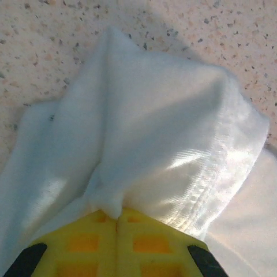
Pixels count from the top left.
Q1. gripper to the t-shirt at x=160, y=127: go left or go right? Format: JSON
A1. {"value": "right"}

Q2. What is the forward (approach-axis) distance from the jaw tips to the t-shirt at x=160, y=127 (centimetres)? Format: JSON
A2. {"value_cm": 1.8}

